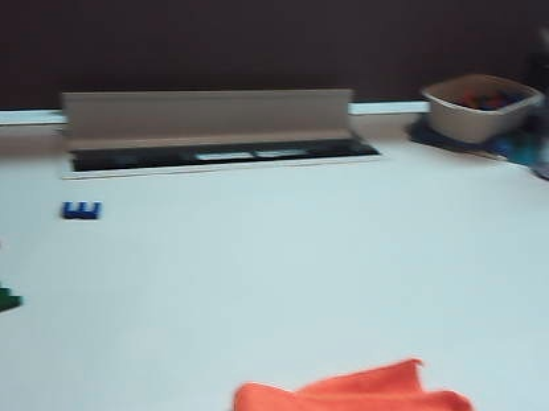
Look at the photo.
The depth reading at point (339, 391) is 15.0 inches.
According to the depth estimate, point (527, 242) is 23.3 inches from the camera.
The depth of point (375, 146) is 30.7 inches.
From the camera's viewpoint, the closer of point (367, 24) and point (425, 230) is point (425, 230).
